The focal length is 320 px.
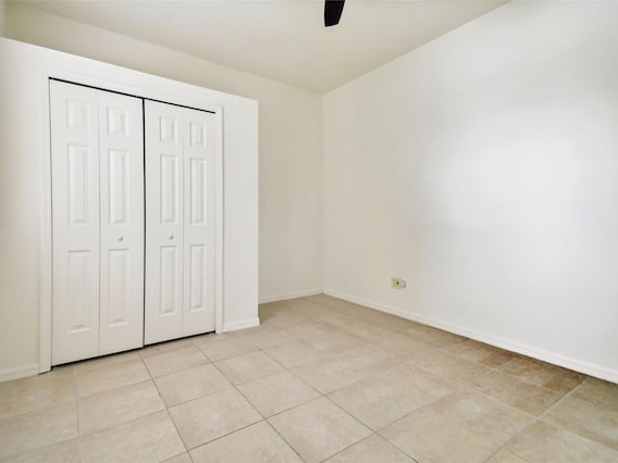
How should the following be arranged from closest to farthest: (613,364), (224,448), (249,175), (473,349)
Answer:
(224,448) → (613,364) → (473,349) → (249,175)

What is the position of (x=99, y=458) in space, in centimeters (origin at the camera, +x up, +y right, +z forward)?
(-104, -96, 147)

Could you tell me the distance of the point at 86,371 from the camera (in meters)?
2.33

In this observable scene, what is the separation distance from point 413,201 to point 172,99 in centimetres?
259

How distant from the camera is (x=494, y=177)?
277 cm

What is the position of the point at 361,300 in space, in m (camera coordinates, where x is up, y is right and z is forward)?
(-0.90, 0.69, 4.11)

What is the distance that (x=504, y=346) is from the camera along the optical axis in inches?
106

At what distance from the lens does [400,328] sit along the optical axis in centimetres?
320

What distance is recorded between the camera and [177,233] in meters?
2.88

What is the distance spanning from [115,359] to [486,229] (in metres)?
3.31

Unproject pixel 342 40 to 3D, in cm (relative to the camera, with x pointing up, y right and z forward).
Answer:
(196, 34, 324)

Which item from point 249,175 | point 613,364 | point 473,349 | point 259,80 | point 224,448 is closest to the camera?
point 224,448

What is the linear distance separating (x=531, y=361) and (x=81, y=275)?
355cm

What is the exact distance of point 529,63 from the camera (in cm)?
252

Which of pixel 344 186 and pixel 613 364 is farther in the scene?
pixel 344 186

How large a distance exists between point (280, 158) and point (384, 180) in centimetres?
145

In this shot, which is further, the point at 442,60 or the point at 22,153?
the point at 442,60

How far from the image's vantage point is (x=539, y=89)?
97.3 inches

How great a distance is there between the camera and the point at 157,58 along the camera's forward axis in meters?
3.43

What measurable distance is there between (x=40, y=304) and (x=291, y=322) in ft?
6.90

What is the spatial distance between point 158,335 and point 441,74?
3.66 meters

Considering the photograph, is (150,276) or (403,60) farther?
(403,60)

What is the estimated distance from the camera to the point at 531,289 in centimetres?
253
